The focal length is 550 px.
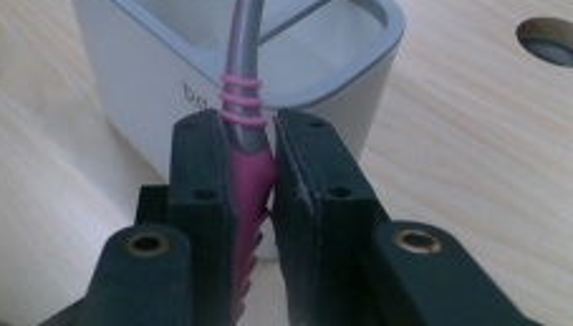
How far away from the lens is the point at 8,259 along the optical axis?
25.2 centimetres

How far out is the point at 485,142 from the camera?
0.32 m

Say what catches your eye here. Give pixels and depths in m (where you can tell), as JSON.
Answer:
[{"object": "toothbrush", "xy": [246, 92], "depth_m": 0.099}, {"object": "holder", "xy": [220, 21]}]

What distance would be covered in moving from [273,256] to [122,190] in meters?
0.09

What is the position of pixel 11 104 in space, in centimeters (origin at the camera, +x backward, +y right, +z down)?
(-31.2, -16.8, -3.5)

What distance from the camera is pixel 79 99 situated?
1.042 ft

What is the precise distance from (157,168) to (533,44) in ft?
0.91

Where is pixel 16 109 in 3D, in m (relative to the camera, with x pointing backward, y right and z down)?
(-0.309, -0.163, -0.032)

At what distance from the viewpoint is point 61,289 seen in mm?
246

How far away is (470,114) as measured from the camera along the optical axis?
33.6 centimetres

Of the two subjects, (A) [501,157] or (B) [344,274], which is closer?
(B) [344,274]

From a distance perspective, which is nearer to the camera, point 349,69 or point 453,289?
point 453,289

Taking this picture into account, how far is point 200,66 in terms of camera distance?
0.595 ft

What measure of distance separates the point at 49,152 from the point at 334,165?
24.9 cm

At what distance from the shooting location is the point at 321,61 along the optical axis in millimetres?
244

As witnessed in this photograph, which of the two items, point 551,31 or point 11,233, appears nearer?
point 11,233

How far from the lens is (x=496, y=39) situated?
0.38 m

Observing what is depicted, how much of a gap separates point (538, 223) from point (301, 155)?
237 mm
